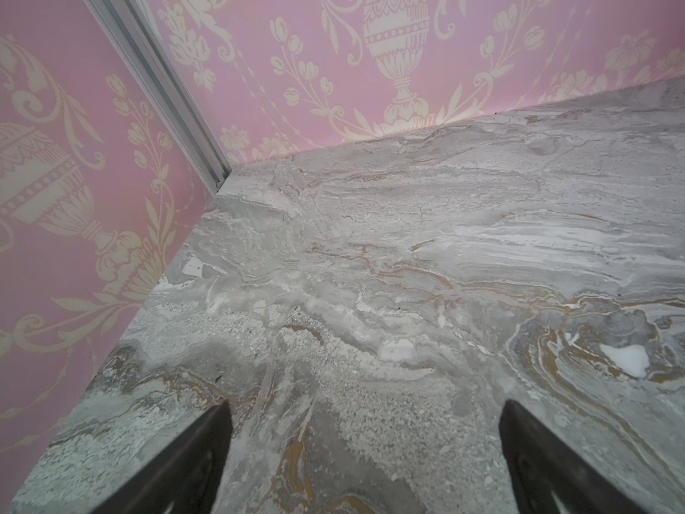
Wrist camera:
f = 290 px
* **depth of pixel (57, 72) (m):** 0.316
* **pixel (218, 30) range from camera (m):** 0.381
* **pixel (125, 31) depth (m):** 0.372
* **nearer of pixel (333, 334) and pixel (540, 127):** pixel (333, 334)
